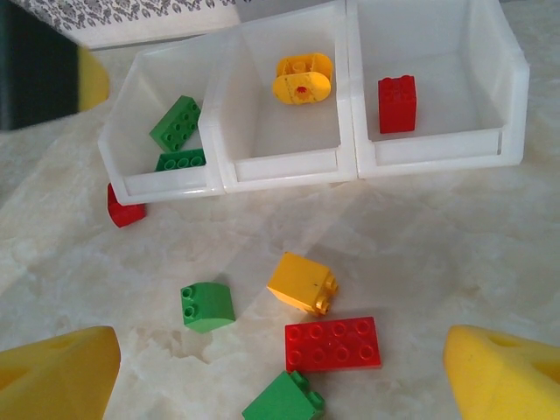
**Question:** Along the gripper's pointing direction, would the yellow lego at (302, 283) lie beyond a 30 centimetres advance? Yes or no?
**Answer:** no

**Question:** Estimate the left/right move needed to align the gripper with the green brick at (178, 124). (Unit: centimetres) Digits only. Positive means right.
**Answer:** -11.4

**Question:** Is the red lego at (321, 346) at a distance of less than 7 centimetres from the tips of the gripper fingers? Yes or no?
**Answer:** no

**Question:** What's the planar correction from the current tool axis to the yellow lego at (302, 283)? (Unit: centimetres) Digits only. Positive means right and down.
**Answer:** (+1.6, +8.2)

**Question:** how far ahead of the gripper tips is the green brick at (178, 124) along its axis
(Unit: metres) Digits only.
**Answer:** 0.325

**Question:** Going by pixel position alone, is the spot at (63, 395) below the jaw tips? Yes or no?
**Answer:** yes

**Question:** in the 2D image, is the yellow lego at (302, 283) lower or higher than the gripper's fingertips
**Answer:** higher

